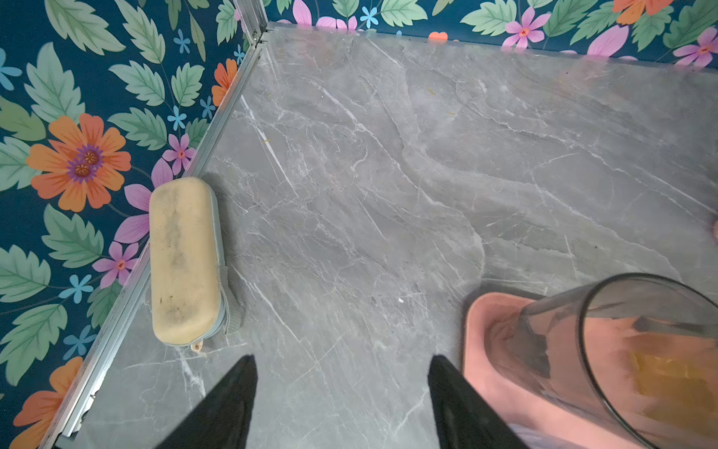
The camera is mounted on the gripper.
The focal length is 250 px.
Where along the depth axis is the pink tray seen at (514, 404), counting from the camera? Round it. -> 24 cm.
